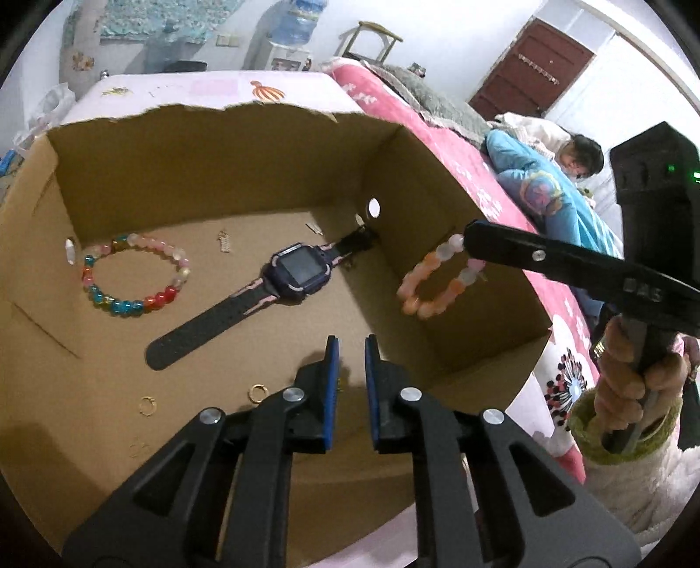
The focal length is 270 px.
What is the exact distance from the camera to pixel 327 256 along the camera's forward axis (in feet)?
0.757

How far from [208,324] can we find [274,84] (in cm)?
48.1

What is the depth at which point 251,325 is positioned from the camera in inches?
7.08

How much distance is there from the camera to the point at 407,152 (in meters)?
0.222

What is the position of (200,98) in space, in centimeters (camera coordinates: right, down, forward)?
(-24.2, -28.7, 30.9)

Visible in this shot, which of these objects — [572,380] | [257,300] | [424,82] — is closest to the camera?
[257,300]

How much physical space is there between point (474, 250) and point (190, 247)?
0.202 metres

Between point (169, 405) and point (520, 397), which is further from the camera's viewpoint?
point (520, 397)

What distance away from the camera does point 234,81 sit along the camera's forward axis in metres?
0.376

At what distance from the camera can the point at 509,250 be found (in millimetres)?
111

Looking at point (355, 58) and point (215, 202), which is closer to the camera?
point (215, 202)

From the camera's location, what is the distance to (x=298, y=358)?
0.183 meters

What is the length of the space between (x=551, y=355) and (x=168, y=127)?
1.520ft

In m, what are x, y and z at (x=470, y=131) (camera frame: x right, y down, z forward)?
(0.377, -0.464, 0.701)

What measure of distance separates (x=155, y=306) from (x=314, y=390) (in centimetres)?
14.1

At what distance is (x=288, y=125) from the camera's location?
17.1 cm

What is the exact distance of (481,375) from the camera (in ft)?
0.552

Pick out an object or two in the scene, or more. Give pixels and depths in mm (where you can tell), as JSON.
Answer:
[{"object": "open cardboard box", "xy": [420, 184], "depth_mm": 220}, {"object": "pink-and-orange bead bracelet", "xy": [431, 284]}, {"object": "dark smartwatch", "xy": [298, 275], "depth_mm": 203}, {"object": "multicoloured bead bracelet", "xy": [131, 275]}]
